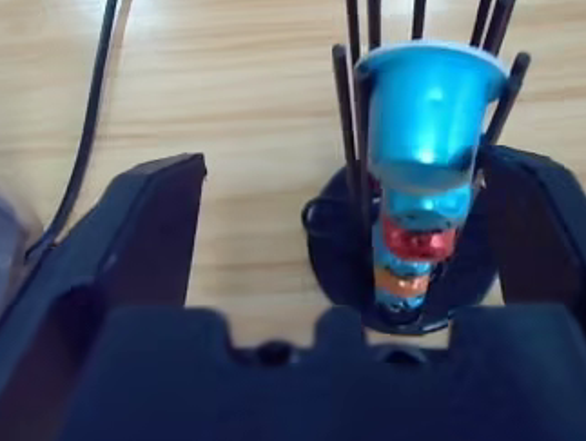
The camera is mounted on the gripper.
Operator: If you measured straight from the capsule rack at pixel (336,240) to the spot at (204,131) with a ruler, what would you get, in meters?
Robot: Approx. 0.117 meters
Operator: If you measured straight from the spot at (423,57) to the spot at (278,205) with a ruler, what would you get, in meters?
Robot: Approx. 0.223 meters
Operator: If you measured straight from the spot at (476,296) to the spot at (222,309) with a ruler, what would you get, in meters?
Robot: Approx. 0.141 meters
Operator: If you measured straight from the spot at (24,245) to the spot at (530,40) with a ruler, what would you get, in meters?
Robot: Approx. 0.339 meters
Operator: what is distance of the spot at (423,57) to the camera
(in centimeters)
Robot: Approx. 10.9 centimeters
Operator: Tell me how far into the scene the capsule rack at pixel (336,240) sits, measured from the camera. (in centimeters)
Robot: Approx. 30.4 centimeters
